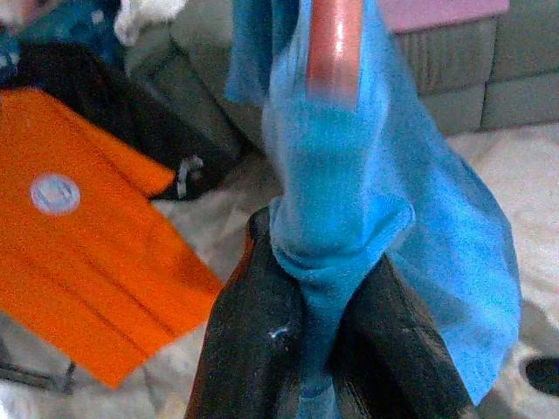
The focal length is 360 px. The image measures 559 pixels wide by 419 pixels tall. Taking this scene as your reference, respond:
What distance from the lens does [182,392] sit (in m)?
0.86

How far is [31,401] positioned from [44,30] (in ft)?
3.48

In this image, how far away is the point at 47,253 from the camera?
693 millimetres

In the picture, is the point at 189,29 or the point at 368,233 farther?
the point at 189,29

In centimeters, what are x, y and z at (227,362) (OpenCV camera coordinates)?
(-0.9, 2.4, 5.5)

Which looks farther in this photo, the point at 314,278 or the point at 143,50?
the point at 143,50

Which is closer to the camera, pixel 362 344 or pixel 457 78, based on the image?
pixel 362 344

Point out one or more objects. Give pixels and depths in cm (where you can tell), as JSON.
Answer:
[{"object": "pink hanger", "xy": [333, 44]}, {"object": "blue shirt", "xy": [327, 263], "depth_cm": 6.1}]

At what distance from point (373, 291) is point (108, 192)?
77.1 cm

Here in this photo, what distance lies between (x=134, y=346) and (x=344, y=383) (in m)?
0.90

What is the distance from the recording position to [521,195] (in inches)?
33.79

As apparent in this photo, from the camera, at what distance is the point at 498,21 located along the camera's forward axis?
2.606 feet

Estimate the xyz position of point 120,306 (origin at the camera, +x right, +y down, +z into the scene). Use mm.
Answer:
(-370, 224, 801)

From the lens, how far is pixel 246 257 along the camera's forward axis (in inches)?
2.67

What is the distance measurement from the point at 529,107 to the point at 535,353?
0.62 metres

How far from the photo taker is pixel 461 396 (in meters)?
0.05

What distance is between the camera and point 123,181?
2.449 ft

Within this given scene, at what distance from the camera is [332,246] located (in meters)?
0.06
